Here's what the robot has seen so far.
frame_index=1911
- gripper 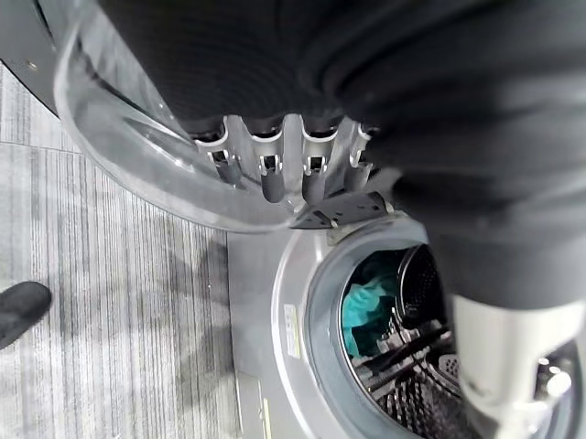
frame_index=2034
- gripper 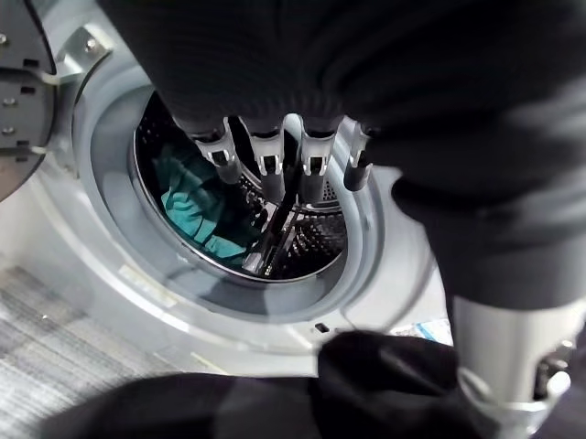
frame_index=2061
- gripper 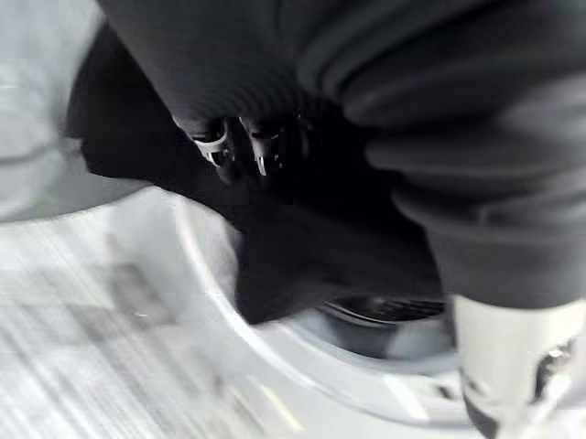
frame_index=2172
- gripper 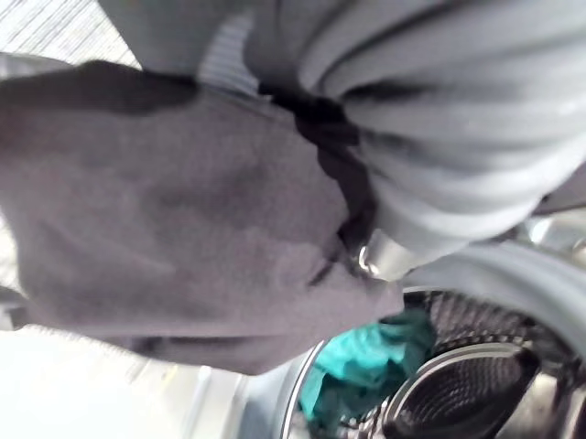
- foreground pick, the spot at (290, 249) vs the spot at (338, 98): The spot at (338, 98).
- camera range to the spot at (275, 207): 9.0 centimeters.
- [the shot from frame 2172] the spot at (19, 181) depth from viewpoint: 9.3 centimeters.
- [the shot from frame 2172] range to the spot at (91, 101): 8.8 centimeters.
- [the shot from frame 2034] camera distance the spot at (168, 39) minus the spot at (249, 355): -43.9 centimeters.
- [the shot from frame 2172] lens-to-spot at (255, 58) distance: 7.0 centimeters.
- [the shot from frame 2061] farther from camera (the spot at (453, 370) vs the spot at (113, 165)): The spot at (453, 370).
